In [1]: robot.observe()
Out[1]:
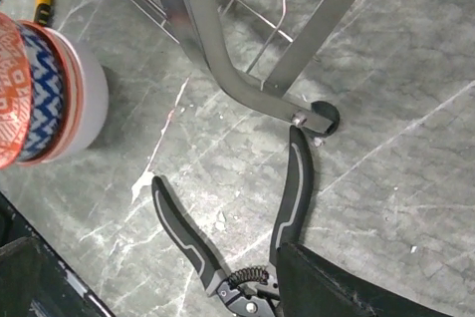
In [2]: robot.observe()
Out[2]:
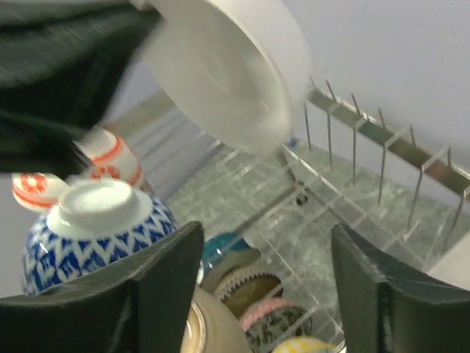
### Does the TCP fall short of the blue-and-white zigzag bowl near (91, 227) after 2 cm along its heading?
Yes

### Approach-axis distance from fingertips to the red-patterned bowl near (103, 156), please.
13.7 cm

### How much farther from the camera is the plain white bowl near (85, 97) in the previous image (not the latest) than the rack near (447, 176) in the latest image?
10.0 cm

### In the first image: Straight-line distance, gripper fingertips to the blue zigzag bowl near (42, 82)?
20.7 cm

